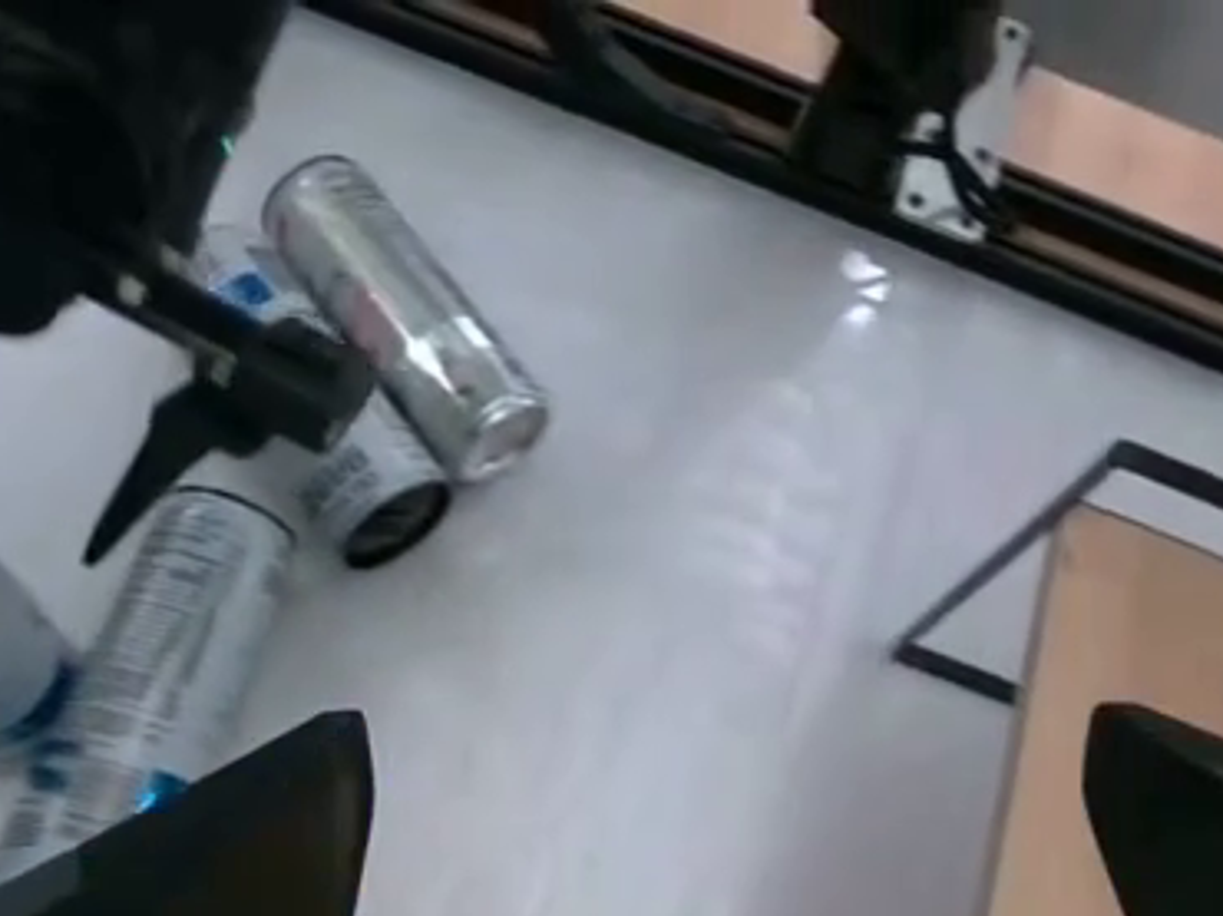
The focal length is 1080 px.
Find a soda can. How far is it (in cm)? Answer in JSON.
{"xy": [385, 292], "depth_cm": 46.0}
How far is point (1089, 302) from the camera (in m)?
0.598
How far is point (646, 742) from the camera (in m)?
0.460
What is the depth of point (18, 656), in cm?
34.7
